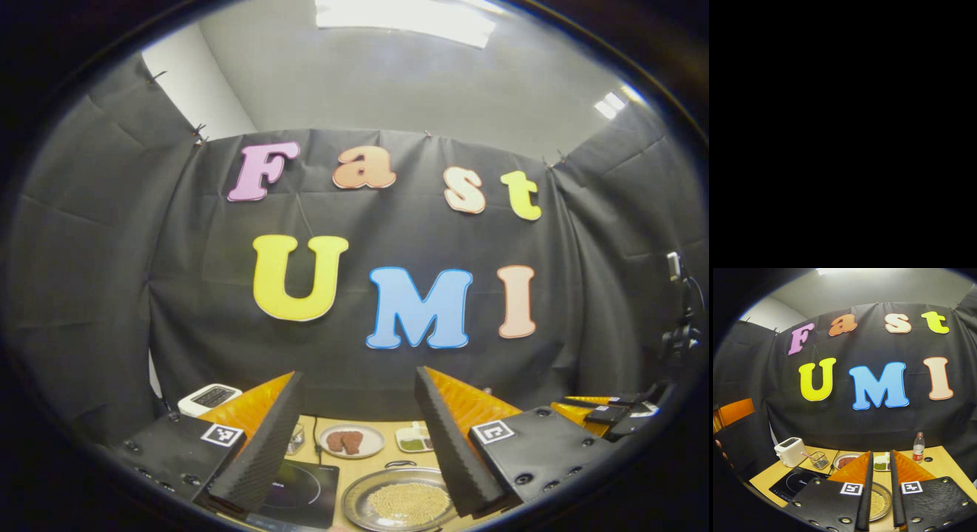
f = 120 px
1. Give me the range from the camera to the divided dish at x=881, y=465.
Approx. 0.537 meters.
2. What depth does the camera see the bottle at x=918, y=447 at?
Approx. 0.472 meters.
3. Depth of the white toaster at x=790, y=451 from the viewer?
Approx. 0.599 meters.
